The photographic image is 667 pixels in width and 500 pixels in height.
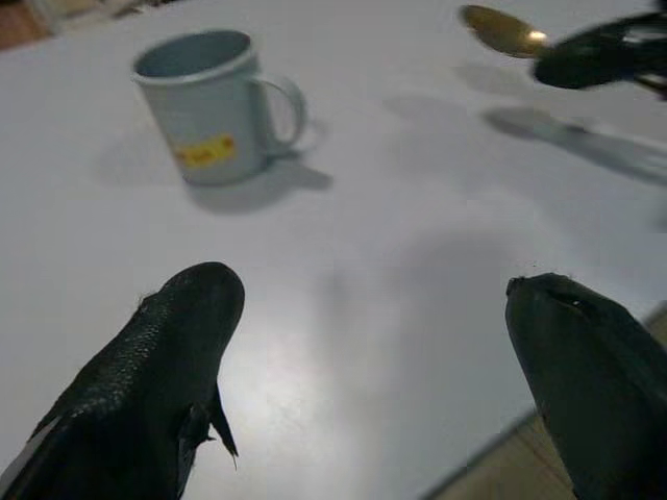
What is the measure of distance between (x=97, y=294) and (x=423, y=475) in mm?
197

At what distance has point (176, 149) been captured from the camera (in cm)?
27.5

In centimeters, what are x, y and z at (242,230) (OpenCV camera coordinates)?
(-5.9, -1.1, 26.4)

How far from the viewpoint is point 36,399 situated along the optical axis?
0.200 m

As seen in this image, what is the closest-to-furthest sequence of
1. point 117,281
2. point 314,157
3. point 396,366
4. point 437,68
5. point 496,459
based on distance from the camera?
point 496,459
point 396,366
point 117,281
point 314,157
point 437,68

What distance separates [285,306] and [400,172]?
0.126m

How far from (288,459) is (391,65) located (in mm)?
344

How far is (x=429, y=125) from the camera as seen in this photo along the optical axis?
32.0 centimetres

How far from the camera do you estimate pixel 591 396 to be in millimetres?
69

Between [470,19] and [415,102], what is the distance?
0.238ft

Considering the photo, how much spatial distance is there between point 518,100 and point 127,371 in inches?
13.58

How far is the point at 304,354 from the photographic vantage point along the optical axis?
0.664ft

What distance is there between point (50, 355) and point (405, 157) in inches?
9.53

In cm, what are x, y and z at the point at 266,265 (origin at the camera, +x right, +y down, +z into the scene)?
(-4.0, 0.9, 24.3)

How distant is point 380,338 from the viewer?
0.669 ft

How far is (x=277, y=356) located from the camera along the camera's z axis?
203 mm

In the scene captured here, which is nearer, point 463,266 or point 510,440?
point 510,440

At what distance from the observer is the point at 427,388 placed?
0.606ft

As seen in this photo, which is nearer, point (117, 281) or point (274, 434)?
point (274, 434)

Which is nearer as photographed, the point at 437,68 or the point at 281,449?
the point at 281,449

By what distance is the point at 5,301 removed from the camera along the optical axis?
24.5 centimetres

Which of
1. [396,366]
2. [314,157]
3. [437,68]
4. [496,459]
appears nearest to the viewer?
[496,459]

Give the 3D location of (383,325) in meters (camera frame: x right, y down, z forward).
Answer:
(0.023, 0.037, 0.208)
